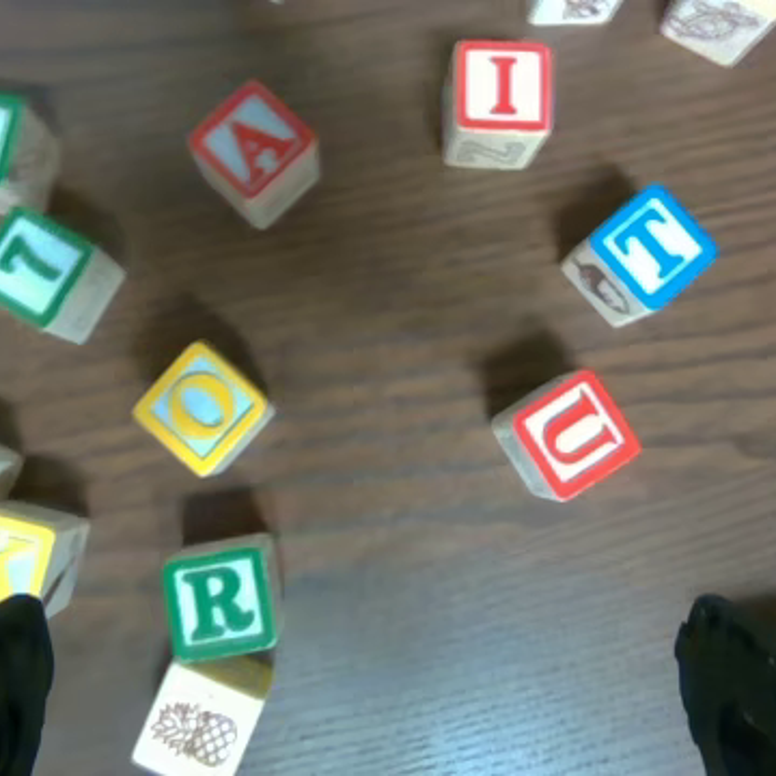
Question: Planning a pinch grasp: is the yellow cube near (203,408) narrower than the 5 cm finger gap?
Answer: yes

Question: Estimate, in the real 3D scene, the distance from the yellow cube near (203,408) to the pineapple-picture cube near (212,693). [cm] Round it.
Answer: 8

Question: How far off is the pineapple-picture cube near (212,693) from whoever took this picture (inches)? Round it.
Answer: 8

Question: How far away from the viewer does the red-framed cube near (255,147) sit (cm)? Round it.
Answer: 21

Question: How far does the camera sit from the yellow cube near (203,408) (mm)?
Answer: 207

